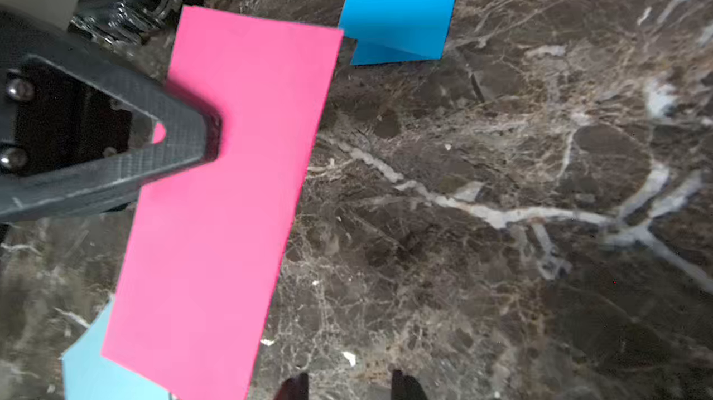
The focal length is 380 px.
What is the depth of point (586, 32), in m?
0.16
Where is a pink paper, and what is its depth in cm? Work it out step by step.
Position in the image: (213, 219)
Edge pixels: (166, 387), (264, 19)
Size in pixels = √((264 - 166)² + (387 - 19)²) = 381 px
Actual size ≈ 11.3 cm
Distance from the camera = focal length × actual size / size in pixels = 380 × 11.3 / 381 = 11.3 cm
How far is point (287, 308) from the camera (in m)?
0.21
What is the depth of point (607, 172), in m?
0.14
